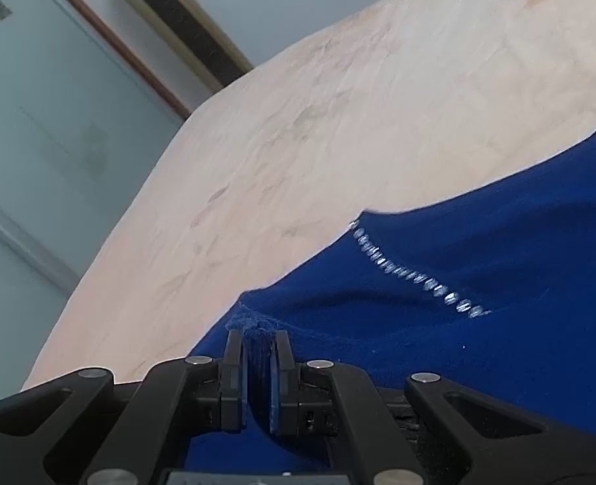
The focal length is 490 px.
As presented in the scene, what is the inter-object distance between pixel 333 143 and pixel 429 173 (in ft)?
0.45

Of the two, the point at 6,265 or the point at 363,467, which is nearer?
the point at 363,467

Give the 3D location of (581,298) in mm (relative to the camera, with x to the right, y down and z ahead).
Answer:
(128, 26, 191)

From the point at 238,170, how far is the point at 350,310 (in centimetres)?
31.8

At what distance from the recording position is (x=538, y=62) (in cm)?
33.6

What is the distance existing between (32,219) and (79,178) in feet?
0.64

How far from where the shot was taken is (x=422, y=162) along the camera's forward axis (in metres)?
0.35

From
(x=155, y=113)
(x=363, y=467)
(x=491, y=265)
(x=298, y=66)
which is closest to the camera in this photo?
(x=363, y=467)

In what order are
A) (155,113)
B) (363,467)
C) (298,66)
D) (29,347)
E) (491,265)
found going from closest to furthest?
1. (363,467)
2. (491,265)
3. (298,66)
4. (29,347)
5. (155,113)

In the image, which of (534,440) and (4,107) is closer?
(534,440)

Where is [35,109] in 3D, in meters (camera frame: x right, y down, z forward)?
(-0.668, -0.340, 1.081)

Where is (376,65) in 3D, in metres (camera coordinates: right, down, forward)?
(0.089, -0.197, 0.513)

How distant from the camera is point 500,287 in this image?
227 millimetres

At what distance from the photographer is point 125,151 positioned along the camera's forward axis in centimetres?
130.0

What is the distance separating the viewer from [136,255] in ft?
1.94

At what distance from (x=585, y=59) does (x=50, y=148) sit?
1.15 metres

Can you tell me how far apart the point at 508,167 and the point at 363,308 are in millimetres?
134

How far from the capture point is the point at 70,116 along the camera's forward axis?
1175mm

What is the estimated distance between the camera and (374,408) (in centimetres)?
8.0

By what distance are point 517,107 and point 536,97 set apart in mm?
16

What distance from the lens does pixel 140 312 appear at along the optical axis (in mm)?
484

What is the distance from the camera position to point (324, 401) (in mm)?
94

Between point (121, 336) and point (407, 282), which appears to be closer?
point (407, 282)
